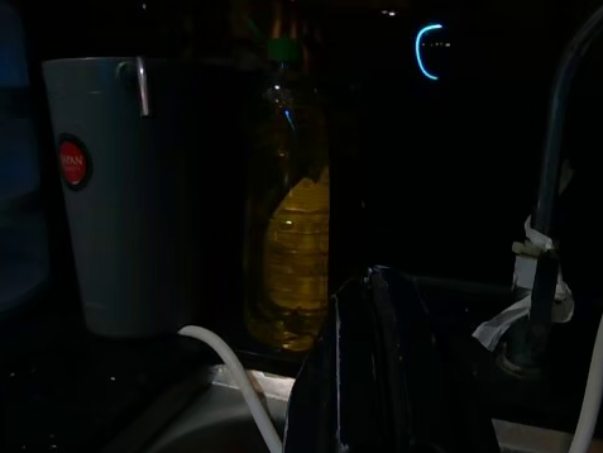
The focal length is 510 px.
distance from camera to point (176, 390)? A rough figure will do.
The camera is 0.41 metres from point (176, 390).
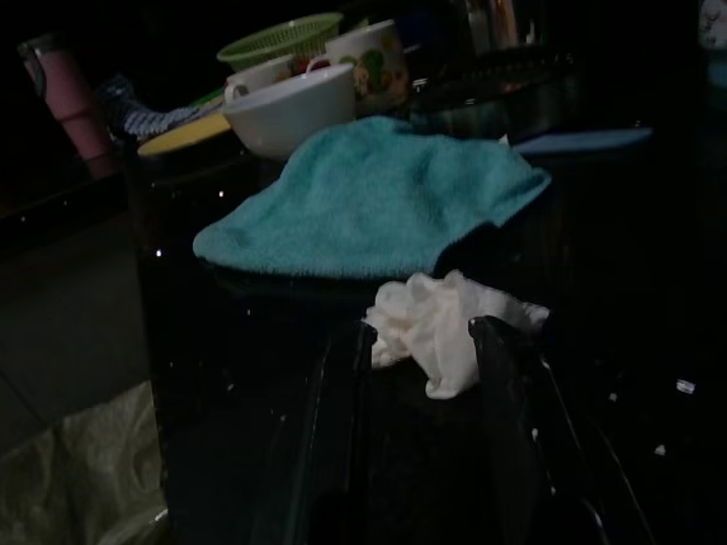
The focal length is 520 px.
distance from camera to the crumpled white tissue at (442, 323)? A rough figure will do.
The camera is 0.16 metres from the crumpled white tissue at (442, 323).
